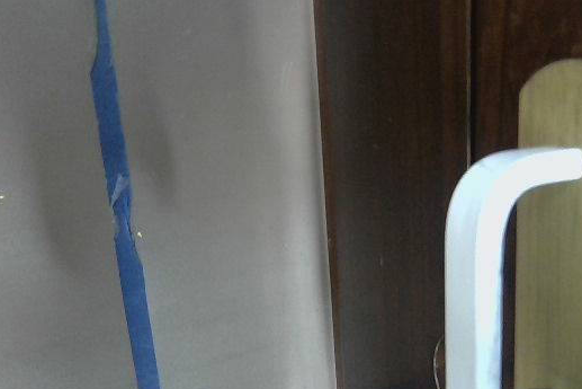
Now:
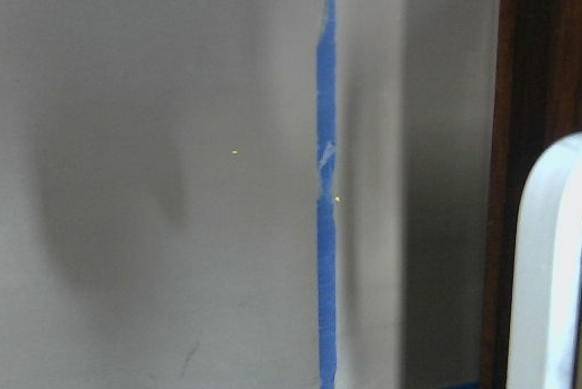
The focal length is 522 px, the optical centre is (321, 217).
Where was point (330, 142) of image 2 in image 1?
[121, 174]
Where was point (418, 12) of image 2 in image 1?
[213, 24]
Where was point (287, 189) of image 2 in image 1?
[74, 230]
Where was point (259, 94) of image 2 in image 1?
[23, 129]
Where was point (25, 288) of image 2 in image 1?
out of view
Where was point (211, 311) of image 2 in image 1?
out of view
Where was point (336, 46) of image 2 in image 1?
[114, 69]
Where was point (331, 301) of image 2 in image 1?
[147, 343]
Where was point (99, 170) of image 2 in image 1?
out of view
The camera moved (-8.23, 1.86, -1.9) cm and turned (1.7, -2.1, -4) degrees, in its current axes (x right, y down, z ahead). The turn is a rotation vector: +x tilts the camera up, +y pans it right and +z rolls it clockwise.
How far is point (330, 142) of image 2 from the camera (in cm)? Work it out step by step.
Match in image 1: (121, 174)
Lens distortion: small
Corrected for the turn = (121, 174) rotated by (-1.7, 2.1, 4) degrees = (146, 177)
Parallax in x = 146 − 330 = -184 px
Pixels from centre = 146 − 321 = -175 px
Depth = (focal length × move right − pixels from centre × move ahead) ÷ parallax = (522 × (-8.23) − (-175) × (-1.9)) ÷ (-184) = (-4296.06 − 332.5) ÷ (-184) = -4628.56 ÷ (-184) = 25.2 cm
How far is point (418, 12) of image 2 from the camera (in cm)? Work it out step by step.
Match in image 1: (213, 24)
Lens distortion: small
Corrected for the turn = (213, 24) rotated by (-1.7, 2.1, 4) degrees = (247, 36)
Parallax in x = 247 − 418 = -171 px
Pixels from centre = 247 − 321 = -74 px
Depth = (focal length × move right − pixels from centre × move ahead) ÷ parallax = (522 × (-8.23) − (-74) × (-1.9)) ÷ (-171) = (-4296.06 − 140.6) ÷ (-171) = -4436.66 ÷ (-171) = 25.9 cm
